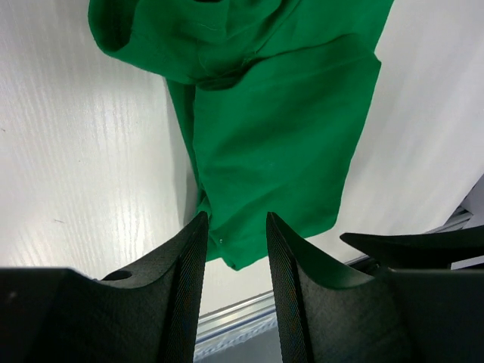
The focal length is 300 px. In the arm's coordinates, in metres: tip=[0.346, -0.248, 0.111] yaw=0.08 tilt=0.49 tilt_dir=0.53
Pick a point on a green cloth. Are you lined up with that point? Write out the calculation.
Green cloth: pixel (271, 79)
Going straight down, the gripper lands at: (180, 136)
Error right in the picture ≈ 0.065 m
Error up in the picture ≈ 0.036 m
Picture right, in the arm's axes = (cos(yaw), sin(yaw)) = (cos(0.08), sin(0.08)) = (0.997, 0.080)
Picture up, in the arm's axes = (-sin(yaw), cos(yaw)) = (-0.080, 0.997)
Move = error right · picture right + error up · picture up = 0.065 · (0.997, 0.080) + 0.036 · (-0.080, 0.997) = (0.062, 0.041) m
Target = tip + move = (0.346, -0.248) + (0.062, 0.041) = (0.408, -0.207) m
Distance to move = √(0.062² + 0.041²) = 0.074 m
Lined up (within 0.02 m)? 0.074 ≥ 0.02, so no
